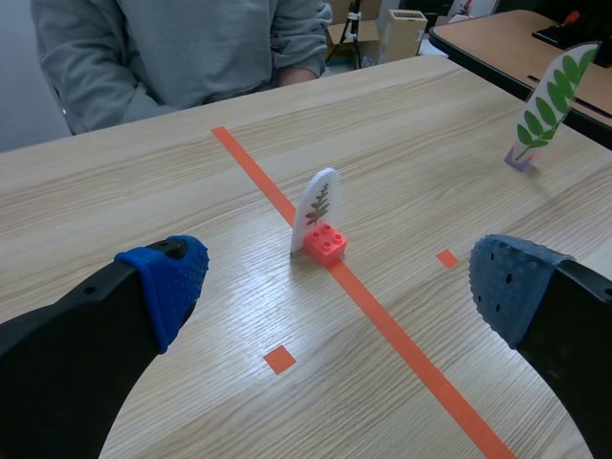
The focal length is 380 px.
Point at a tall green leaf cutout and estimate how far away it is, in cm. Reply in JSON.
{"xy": [547, 107], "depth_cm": 47.6}
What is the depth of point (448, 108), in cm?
61.9
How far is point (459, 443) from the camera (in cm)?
29.3
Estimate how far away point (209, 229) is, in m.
0.408
